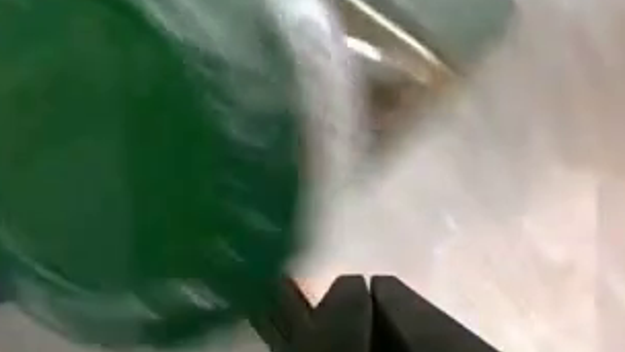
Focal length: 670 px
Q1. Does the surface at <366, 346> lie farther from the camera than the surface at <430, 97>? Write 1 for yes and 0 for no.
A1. 0

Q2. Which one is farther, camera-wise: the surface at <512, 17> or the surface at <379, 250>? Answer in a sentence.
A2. When the surface at <512, 17> and the surface at <379, 250> are compared by camera distance, the farther is the surface at <379, 250>.

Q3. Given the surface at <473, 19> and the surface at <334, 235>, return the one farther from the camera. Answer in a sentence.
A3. In this photo, of the surface at <473, 19> and the surface at <334, 235>, the more distant one is the surface at <334, 235>.

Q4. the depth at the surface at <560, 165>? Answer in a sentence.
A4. The camera sees the surface at <560, 165> at a depth of 6.4 inches.

